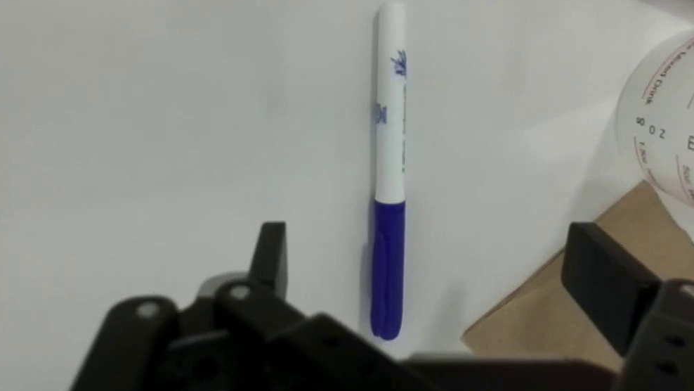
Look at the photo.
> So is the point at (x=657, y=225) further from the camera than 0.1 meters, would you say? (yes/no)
yes
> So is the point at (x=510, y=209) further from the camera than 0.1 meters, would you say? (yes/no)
yes
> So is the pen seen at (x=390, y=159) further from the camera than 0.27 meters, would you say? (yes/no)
no
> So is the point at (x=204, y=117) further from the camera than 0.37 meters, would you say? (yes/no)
no
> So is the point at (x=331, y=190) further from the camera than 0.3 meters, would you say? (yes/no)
no
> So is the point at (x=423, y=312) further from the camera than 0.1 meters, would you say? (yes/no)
yes
